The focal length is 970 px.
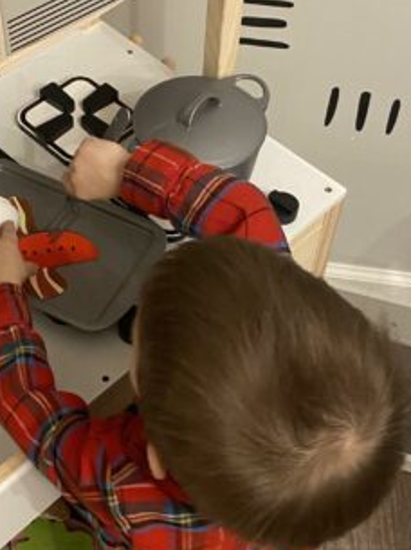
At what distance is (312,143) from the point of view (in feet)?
5.82

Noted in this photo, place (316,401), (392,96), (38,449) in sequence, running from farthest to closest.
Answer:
(392,96) → (38,449) → (316,401)

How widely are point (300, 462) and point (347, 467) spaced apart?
41 mm

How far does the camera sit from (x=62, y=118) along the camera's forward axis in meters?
1.27

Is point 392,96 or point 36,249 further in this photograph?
point 392,96

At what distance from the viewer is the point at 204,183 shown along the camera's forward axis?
1.06 m

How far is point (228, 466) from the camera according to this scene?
2.50ft

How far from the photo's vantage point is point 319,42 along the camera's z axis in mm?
1585

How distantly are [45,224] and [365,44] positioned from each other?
0.68 meters

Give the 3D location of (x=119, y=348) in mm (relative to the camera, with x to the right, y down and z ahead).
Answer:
(-98, 85, 1099)

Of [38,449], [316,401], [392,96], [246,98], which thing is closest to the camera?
[316,401]

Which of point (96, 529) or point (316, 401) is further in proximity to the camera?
point (96, 529)

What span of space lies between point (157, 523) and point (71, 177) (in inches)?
16.3

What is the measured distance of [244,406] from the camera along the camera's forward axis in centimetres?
76

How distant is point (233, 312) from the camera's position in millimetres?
775

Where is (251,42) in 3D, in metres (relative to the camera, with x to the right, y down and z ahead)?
(0.07, -0.38, 1.60)

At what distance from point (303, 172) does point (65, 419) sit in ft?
1.69

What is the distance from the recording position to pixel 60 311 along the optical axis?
3.58 ft

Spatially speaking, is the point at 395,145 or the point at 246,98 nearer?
the point at 246,98

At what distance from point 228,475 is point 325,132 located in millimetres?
1080

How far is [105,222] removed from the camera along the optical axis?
1168 mm

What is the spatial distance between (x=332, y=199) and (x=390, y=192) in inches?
23.9

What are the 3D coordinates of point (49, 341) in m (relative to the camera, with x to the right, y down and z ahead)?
(-0.18, 0.08, 1.10)
